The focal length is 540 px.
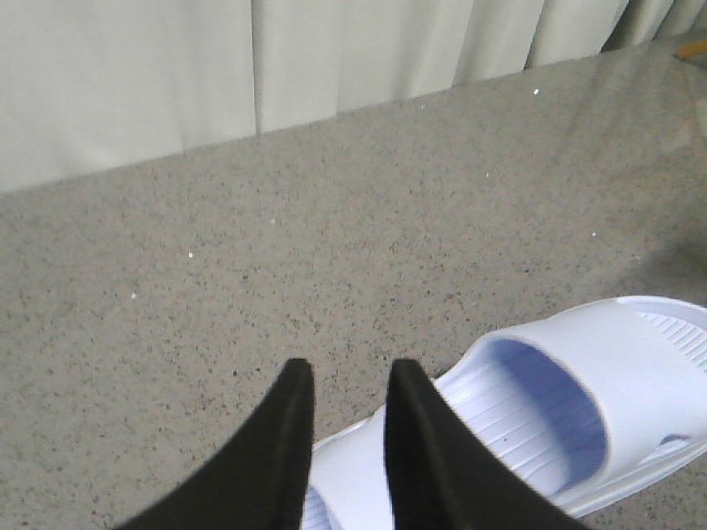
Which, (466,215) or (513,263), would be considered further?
(466,215)

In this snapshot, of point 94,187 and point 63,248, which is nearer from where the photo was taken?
point 63,248

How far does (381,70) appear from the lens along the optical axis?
0.58 metres

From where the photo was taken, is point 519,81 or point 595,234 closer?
point 595,234

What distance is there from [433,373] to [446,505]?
0.29 meters

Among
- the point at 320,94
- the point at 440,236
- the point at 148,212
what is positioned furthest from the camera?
the point at 320,94

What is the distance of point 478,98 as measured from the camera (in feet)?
2.13

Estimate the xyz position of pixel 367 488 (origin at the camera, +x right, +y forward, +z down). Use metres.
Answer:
(0.006, 0.248, 0.111)

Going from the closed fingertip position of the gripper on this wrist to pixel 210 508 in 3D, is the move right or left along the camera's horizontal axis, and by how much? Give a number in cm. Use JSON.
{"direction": "left", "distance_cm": 1.7}

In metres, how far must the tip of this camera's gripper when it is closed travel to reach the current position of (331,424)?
0.23

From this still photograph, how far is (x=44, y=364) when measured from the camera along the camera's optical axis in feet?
1.07

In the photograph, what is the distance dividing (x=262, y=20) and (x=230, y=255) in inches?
7.71

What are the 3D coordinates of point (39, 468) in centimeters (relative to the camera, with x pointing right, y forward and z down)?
(-16.4, 28.5, 11.7)

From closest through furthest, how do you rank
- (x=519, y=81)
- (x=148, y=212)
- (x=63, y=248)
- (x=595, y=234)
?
(x=63, y=248) < (x=148, y=212) < (x=595, y=234) < (x=519, y=81)

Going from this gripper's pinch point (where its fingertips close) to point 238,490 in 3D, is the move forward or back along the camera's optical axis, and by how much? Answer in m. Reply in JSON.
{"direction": "back", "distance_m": 0.043}

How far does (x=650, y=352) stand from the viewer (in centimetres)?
28.3

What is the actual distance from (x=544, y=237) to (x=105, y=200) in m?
0.37

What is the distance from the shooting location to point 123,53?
40.3cm

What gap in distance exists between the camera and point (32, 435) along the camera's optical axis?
296 millimetres

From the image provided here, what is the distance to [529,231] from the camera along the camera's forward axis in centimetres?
48.9

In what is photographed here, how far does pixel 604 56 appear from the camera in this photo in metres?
0.79

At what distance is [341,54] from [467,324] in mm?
289

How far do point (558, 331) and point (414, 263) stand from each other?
16.0 centimetres

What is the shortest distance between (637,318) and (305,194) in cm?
27.5

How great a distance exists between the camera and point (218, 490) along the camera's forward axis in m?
0.07

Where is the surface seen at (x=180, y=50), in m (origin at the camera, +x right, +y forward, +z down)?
(-0.135, 0.426, -0.150)

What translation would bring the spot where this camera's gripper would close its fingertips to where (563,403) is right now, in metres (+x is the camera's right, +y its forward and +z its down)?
(0.114, 0.180, 0.054)
